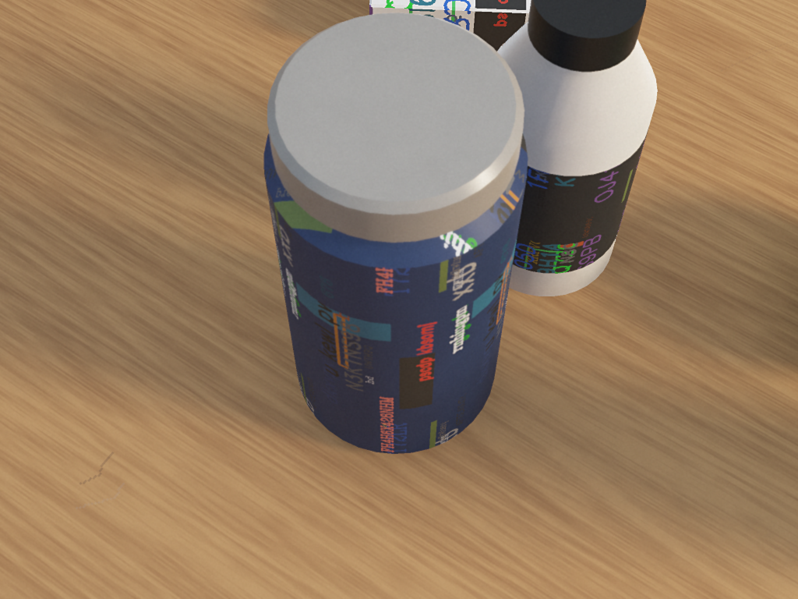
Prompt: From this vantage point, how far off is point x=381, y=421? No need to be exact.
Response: 34cm.

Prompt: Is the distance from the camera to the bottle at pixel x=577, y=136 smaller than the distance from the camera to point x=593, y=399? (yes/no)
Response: Yes.

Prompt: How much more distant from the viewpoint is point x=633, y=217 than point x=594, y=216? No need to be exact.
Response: 5cm.

